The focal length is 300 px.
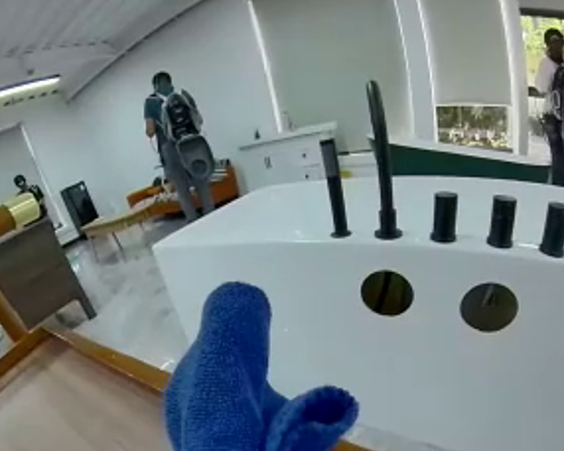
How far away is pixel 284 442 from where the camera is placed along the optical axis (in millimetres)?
76

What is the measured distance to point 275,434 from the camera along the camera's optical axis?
0.254 feet

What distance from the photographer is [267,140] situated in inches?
133.56

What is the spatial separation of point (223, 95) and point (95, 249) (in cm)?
254.9

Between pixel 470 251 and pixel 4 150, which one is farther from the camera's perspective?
pixel 4 150

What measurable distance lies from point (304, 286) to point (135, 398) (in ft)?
1.838

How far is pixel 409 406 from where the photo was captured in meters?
0.644

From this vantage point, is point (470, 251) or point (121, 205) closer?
point (470, 251)

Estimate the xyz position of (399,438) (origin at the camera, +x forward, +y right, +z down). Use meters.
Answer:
(0.674, 0.356, 0.557)

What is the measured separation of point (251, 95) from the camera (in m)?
3.758

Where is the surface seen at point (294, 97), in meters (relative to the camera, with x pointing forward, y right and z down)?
(3.689, 0.167, -1.506)

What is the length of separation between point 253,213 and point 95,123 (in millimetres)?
5100

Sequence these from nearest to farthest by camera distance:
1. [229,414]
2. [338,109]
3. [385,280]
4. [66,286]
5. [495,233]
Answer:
1. [229,414]
2. [495,233]
3. [385,280]
4. [66,286]
5. [338,109]

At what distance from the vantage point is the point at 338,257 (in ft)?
2.069

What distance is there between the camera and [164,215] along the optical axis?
4.376m

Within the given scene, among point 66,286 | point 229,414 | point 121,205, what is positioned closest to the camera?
point 229,414

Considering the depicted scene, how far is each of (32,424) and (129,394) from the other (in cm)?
8.1

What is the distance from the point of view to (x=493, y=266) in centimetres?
49.7

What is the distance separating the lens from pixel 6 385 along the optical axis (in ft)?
0.567

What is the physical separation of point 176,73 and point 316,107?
1.879 m

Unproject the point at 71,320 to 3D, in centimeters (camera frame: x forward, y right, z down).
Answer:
(179.5, -153.2, 58.9)

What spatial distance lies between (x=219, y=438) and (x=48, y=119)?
6368 millimetres

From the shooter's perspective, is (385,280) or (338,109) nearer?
(385,280)
